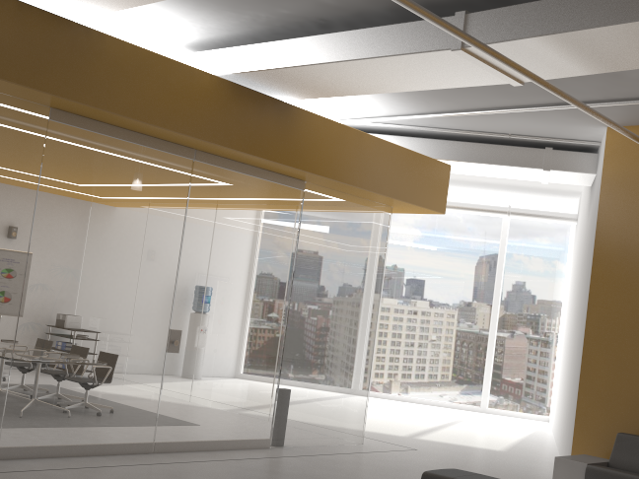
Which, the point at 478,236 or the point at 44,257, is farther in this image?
the point at 478,236

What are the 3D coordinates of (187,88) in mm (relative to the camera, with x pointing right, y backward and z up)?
(-1310, -8911, 1512)

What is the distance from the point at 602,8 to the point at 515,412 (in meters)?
13.5

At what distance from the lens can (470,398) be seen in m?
18.8

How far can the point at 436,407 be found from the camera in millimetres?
18686

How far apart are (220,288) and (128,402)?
1636 mm

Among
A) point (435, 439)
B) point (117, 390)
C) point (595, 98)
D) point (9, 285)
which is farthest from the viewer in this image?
point (435, 439)

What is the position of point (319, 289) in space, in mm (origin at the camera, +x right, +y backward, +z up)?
(10, -11107, -633)

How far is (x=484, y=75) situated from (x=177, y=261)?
3.84 metres

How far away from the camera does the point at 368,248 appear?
1175cm

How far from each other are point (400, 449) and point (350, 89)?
517 centimetres

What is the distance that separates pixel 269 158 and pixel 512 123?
3.61 meters

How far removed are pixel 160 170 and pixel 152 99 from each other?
949mm

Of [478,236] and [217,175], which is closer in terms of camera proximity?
[217,175]

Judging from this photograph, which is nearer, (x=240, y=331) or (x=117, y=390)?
(x=117, y=390)

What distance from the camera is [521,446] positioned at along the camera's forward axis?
13.6 metres

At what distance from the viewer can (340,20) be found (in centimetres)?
846

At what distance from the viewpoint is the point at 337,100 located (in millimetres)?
11564

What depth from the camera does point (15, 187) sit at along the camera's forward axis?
8.18m

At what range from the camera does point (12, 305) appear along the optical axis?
8.19m

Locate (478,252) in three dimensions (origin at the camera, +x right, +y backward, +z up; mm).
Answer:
(3521, -19146, -293)

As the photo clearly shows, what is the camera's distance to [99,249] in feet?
28.9

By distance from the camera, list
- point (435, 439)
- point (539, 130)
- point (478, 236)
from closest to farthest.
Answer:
point (539, 130)
point (435, 439)
point (478, 236)
